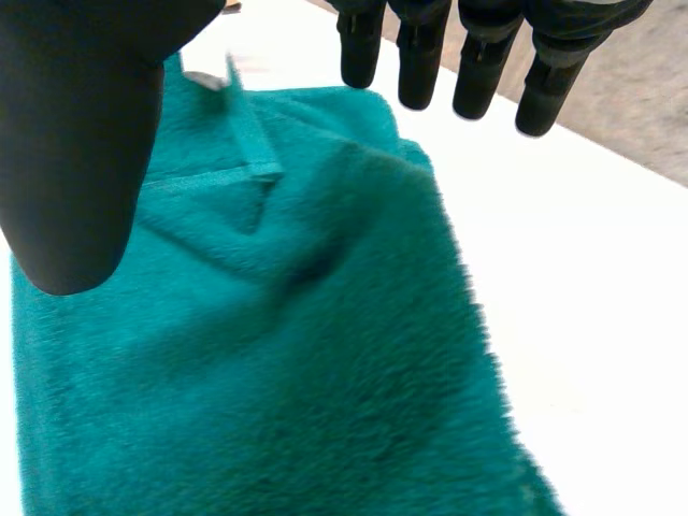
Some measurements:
Question: Which is closer to where the photo was taken from, point (468, 146) or point (270, 42)?
Answer: point (468, 146)

Question: Tell me how far into the scene point (685, 367) sits, measured from the camera. (Unit: millimeters)
Answer: 333

Question: I'd like to know the distance between point (270, 42) and point (641, 302). (Unit: millimeters)
Answer: 532

Question: Point (522, 295) or point (634, 58): which one is nearer the camera?
Answer: point (522, 295)

